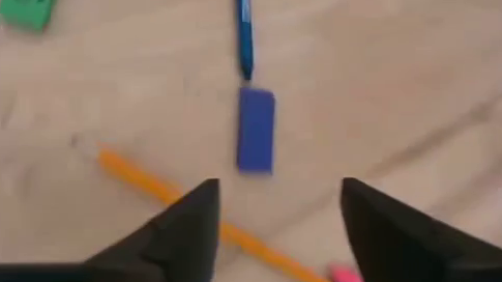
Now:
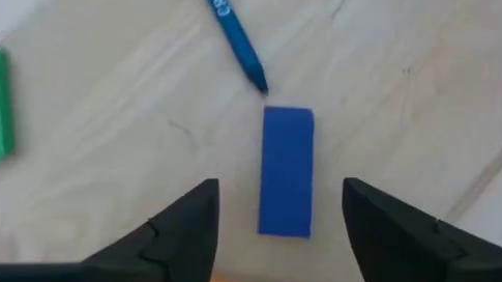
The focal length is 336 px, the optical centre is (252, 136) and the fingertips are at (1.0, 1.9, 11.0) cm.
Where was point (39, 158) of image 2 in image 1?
[65, 44]
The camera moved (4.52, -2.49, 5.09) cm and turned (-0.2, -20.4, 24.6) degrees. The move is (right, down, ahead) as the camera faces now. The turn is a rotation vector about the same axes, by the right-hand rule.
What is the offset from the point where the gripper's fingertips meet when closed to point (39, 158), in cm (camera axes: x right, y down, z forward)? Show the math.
In image 1: (65, 44)
Lens distortion: small
Corrected for the turn = (65, 44) rotated by (0.2, 20.4, -24.6) degrees = (180, 107)
Disparity in x = 180 - 39 = 141 px
Pixels from centre = 180 - 252 = -72 px
Depth = (focal length × move right - pixels from centre × move ahead) / disparity = (336 × 4.52 - (-72) × 5.09) / 141 = (1518.72 - (-366.48)) / 141 = 1885.2 / 141 = 13.4 cm
Right of the camera = (x - centre x) × depth / focal length = (39 - 252) × 13.4 / 336 = -8.5 cm
Down from the camera = (y - centre y) × depth / focal length = (158 - 136) × 13.4 / 336 = 0.9 cm
From the fingertips = (right, down, depth) - fingertips = (-8.5, 0.9, 13.4) - (1.0, 1.9, 11.0) = (-9.5, -1.0, 2.4) cm
Between the fingers? no
